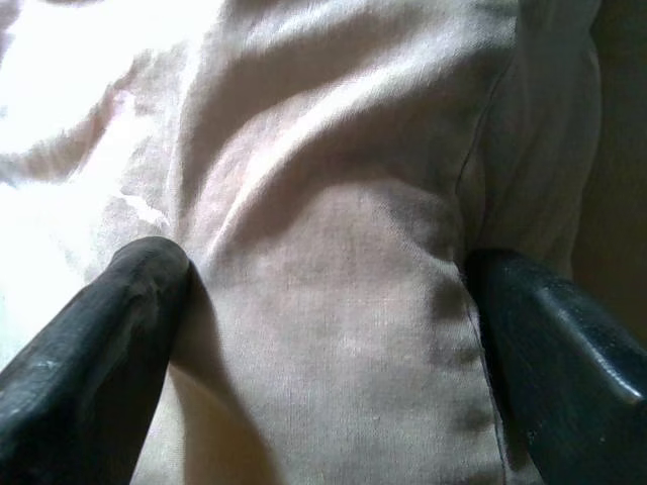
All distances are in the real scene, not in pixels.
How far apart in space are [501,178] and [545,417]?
5.2cm

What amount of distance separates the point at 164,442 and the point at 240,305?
0.04m

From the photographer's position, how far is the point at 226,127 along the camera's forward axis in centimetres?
9.4

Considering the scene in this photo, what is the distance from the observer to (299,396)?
80 mm

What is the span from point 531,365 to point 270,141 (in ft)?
0.22

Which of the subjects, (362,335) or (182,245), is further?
(182,245)

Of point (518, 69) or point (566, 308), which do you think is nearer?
point (566, 308)

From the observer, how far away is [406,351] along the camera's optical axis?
0.08m

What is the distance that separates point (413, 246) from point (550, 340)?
0.094 ft

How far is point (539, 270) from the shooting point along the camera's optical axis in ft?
0.26

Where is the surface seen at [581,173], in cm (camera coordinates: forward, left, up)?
(10.4, -6.7, 1.7)

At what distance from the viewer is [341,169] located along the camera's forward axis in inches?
3.24

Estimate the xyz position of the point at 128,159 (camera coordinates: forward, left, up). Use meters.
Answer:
(0.119, 0.057, 0.023)

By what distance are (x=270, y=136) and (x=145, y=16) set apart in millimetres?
69

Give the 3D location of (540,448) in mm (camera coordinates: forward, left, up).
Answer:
(72, -39, -38)

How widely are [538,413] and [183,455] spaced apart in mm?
79

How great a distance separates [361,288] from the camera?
0.267 feet

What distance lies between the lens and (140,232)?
0.376 feet

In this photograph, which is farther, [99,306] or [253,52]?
[253,52]

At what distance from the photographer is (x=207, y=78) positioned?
9.2 cm

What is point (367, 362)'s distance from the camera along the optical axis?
0.08m
